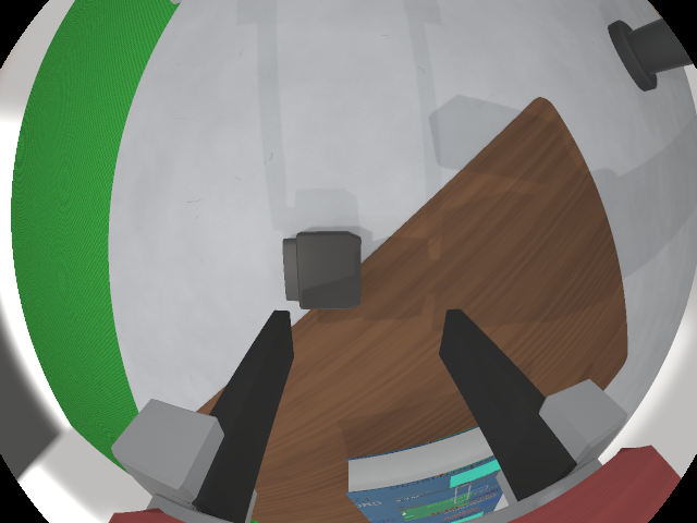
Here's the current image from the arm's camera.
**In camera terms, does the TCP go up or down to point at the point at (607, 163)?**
up

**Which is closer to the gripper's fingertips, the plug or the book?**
the plug

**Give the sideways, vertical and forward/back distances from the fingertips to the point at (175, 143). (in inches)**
4.3 inches left, 3.8 inches up, 1.2 inches forward

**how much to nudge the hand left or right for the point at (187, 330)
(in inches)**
4.5 inches left

